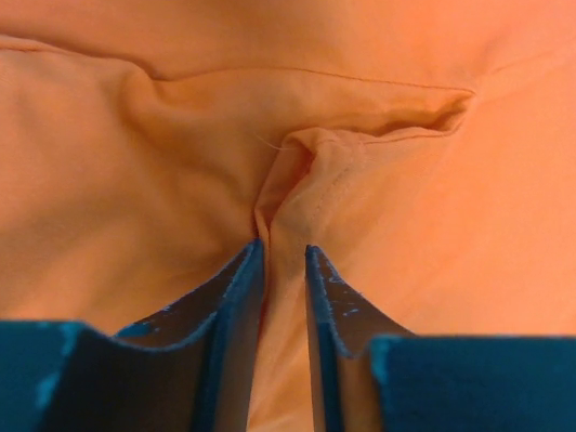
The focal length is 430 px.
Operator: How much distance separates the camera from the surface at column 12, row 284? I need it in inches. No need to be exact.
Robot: 5 inches.
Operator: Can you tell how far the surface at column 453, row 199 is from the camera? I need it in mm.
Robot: 188 millimeters.
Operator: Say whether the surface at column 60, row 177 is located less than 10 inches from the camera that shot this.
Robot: Yes.
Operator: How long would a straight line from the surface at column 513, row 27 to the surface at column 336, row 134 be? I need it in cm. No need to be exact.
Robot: 9 centimeters.
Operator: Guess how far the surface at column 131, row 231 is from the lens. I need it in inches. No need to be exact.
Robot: 5 inches.
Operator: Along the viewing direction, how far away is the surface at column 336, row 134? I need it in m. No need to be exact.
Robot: 0.15 meters.
